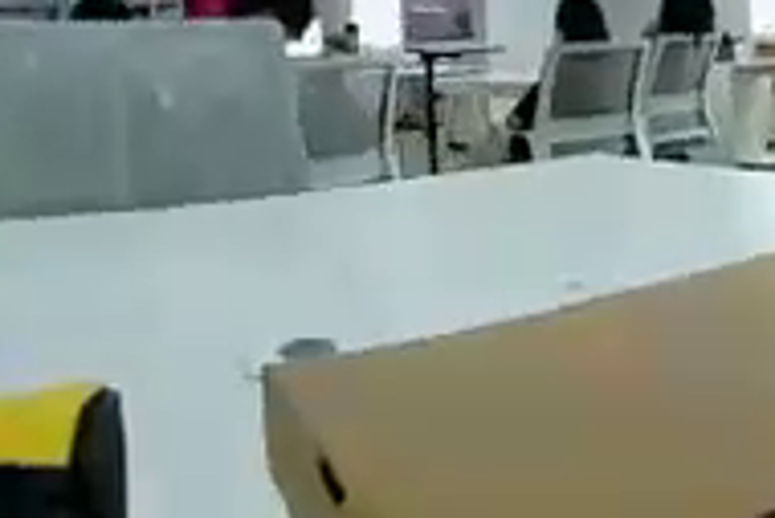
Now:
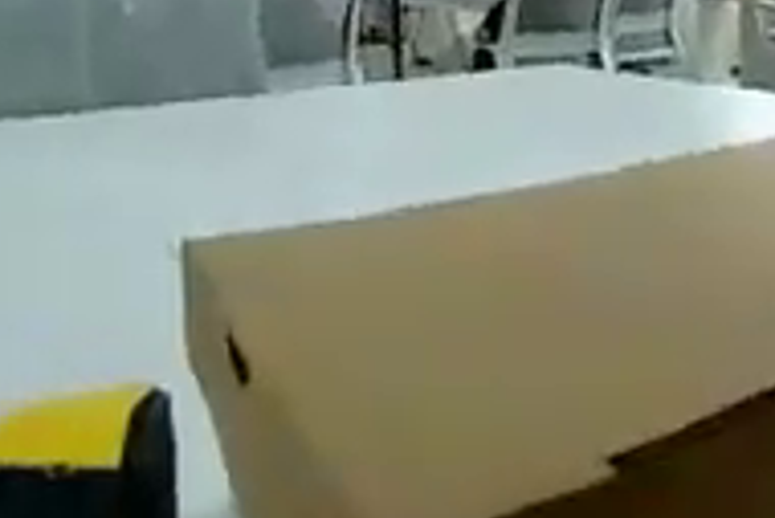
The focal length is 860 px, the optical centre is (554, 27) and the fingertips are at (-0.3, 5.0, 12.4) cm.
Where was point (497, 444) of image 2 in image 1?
out of view
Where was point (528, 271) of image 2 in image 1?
[600, 392]
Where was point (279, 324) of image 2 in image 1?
[367, 443]
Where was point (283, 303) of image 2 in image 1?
[368, 424]
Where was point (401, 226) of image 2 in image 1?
[478, 343]
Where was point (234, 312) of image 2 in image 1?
[321, 434]
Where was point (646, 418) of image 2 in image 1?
out of view
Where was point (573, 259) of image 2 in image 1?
[640, 378]
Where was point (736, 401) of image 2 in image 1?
out of view
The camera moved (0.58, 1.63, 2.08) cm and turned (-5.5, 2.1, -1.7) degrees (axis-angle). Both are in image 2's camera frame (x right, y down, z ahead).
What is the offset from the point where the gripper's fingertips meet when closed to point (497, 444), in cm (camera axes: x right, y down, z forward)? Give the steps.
Same point in image 1: out of view, so can't triangulate
Depth by eye ≈ 12.7 cm
Right of the camera ≈ -0.9 cm
Down from the camera ≈ 6.7 cm
From the fingertips = (right, down, depth) - fingertips = (-0.9, 6.7, 12.7) - (-0.3, 5.0, 12.4) = (-0.6, 1.7, 0.3) cm
Between the fingers? maybe
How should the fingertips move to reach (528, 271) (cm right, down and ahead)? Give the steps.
Same point in image 1: (600, 392)
Lens distortion: too large to triangulate
Depth by eye ≈ 20.6 cm
Right of the camera ≈ -0.6 cm
Down from the camera ≈ 6.0 cm
From the fingertips = (right, down, depth) - fingertips = (-0.6, 6.0, 20.6) - (-0.3, 5.0, 12.4) = (-0.3, 1.0, 8.2) cm
Between the fingers? no
